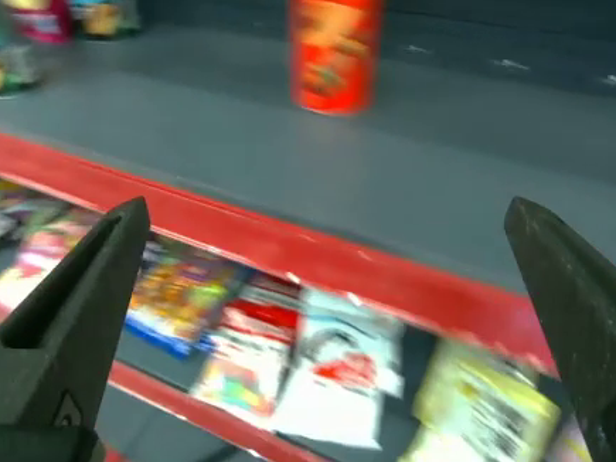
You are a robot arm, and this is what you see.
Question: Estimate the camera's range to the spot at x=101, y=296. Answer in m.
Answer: 0.095 m

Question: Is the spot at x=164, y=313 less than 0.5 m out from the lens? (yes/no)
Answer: no

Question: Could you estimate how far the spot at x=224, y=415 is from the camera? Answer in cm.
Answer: 66.4 cm

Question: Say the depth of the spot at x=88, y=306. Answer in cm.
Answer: 9.0 cm

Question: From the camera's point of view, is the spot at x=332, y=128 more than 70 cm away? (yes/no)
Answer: no

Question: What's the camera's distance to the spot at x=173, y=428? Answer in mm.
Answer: 1046 mm

